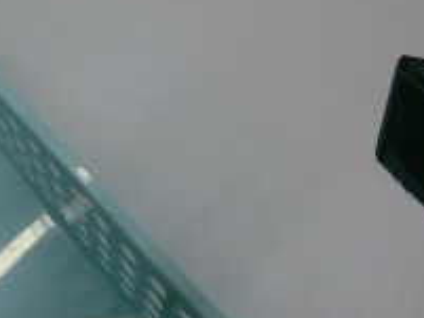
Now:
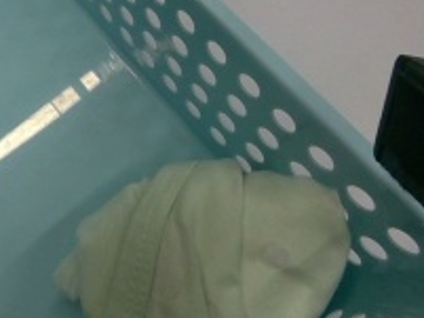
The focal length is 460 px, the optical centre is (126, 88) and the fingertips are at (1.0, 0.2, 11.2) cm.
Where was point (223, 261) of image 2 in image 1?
out of view
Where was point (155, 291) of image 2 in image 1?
out of view
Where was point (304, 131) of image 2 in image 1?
[173, 298]
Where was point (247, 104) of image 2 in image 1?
[133, 268]
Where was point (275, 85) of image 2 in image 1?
[143, 258]
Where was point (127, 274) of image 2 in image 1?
out of view
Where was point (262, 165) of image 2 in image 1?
out of view
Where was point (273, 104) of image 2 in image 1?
[147, 272]
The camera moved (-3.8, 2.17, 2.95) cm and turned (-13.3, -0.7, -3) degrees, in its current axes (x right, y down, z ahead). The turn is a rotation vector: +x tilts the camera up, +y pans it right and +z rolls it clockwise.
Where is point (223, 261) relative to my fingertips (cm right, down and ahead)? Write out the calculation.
Same point in image 1: out of view, so can't triangulate
Depth by eye: about 14.2 cm
Right of the camera = (x - centre x) * depth / focal length = (223 - 126) * 14.2 / 460 = 3.0 cm
Down from the camera = (y - centre y) * depth / focal length = (261 - 88) * 14.2 / 460 = 5.3 cm
Offset = (right, down, depth) - fingertips = (3.0, 5.3, 14.2) - (1.0, 0.2, 11.2) = (2.0, 5.1, 3.0) cm
Would the fingertips close on that exact spot? no
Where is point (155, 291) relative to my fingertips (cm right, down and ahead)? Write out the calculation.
Same point in image 1: out of view, so can't triangulate
Depth by eye: about 14.9 cm
Right of the camera = (x - centre x) * depth / focal length = (155 - 126) * 14.9 / 460 = 0.9 cm
Down from the camera = (y - centre y) * depth / focal length = (291 - 88) * 14.9 / 460 = 6.6 cm
Offset = (right, down, depth) - fingertips = (0.9, 6.6, 14.9) - (1.0, 0.2, 11.2) = (-0.1, 6.4, 3.7) cm
Would the fingertips close on that exact spot? no
